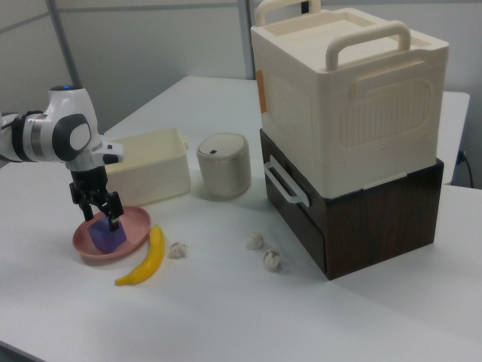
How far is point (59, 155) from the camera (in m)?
0.889
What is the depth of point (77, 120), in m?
0.917
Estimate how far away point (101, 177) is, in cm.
104.4
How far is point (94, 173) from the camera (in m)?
1.026
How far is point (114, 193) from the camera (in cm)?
105.2
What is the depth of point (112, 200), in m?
1.045
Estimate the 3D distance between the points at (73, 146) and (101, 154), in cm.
11.0
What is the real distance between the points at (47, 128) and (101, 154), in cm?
15.3
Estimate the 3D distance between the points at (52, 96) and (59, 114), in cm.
5.9
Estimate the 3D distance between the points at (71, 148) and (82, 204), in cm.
25.5
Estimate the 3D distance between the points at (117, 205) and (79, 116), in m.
0.231
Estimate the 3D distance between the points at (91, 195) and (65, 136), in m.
0.226
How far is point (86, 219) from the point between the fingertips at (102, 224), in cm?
4.6
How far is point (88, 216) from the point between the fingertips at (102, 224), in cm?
4.6
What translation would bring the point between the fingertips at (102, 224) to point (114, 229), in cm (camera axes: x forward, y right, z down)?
-3.1, 3.7, 1.0
